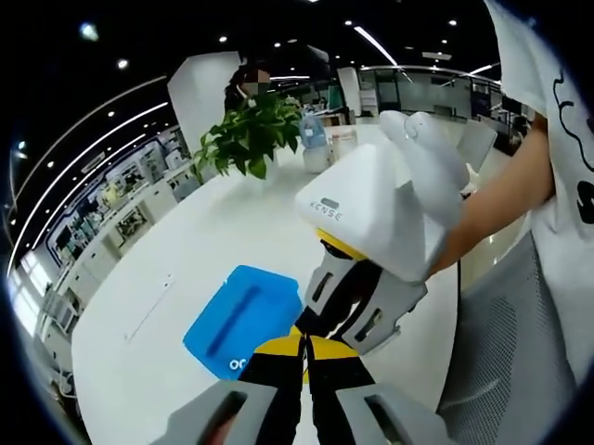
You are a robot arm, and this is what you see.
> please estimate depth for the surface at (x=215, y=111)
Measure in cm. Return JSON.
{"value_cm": 219.2}
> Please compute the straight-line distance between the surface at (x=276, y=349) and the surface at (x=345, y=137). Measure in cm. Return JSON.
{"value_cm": 60.5}
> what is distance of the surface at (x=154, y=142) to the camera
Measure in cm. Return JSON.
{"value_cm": 311.2}
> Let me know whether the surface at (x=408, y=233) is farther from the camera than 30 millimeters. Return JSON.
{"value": true}
